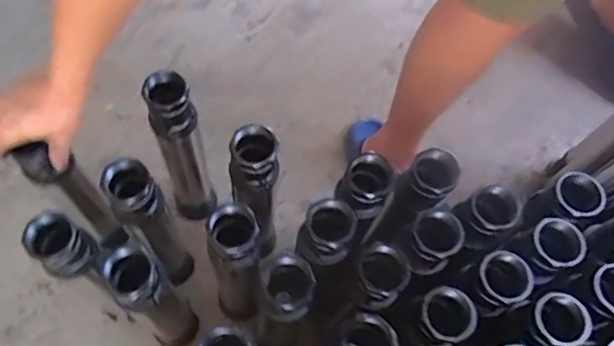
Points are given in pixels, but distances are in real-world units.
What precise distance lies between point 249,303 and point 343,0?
28.34 inches

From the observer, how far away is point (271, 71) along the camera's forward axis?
110.7 cm

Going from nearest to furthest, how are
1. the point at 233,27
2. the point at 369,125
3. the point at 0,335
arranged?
the point at 0,335 → the point at 369,125 → the point at 233,27

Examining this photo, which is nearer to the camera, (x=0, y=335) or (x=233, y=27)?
(x=0, y=335)

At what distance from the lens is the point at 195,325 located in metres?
0.828

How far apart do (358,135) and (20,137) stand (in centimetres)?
61.7

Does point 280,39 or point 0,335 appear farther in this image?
point 280,39

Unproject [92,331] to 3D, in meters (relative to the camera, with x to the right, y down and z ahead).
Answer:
(-0.358, 0.264, 0.836)

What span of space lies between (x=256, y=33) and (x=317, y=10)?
152 millimetres

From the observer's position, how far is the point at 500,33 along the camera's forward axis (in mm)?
605

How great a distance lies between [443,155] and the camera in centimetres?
62.1

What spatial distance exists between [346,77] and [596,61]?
0.494m

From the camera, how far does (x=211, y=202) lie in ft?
3.082

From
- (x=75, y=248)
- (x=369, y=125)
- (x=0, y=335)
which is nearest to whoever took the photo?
(x=75, y=248)

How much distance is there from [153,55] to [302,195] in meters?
0.436

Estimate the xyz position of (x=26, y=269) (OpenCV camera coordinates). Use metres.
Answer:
(-0.494, 0.170, 0.880)

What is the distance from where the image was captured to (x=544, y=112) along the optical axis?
1.081 meters

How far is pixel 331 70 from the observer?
1.112 meters

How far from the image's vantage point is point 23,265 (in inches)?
34.76

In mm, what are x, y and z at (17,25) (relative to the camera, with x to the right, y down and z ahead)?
(-583, -296, 1019)

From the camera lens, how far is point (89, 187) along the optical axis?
920mm

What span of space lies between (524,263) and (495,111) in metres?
0.575

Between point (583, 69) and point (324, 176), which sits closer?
point (324, 176)
